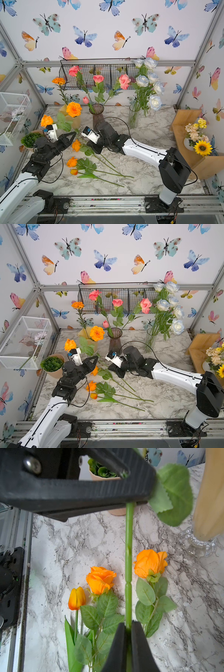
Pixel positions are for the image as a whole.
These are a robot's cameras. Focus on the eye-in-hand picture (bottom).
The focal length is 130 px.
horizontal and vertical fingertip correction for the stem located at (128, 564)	right by 0.1 cm, then up by 4.9 cm
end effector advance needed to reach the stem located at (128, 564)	0.9 cm
